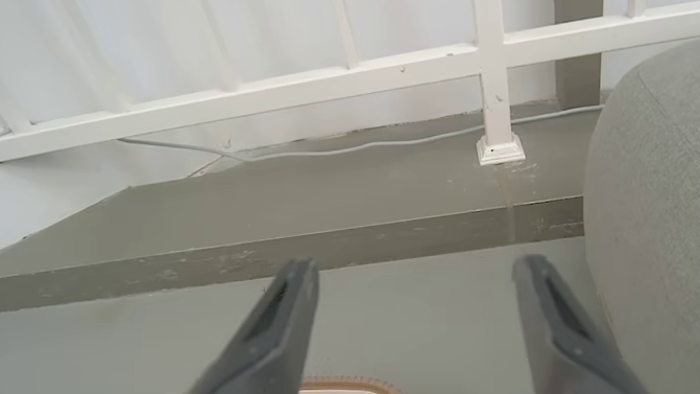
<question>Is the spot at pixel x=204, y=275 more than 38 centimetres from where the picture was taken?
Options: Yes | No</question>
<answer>Yes</answer>
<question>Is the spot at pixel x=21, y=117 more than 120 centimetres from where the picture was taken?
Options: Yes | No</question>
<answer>No</answer>
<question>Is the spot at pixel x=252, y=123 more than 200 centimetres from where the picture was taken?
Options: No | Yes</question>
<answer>No</answer>
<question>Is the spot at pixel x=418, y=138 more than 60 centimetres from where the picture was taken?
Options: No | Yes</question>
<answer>Yes</answer>
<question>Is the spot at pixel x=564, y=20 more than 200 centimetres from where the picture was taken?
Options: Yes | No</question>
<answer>No</answer>
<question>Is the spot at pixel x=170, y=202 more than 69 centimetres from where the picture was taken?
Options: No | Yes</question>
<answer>Yes</answer>
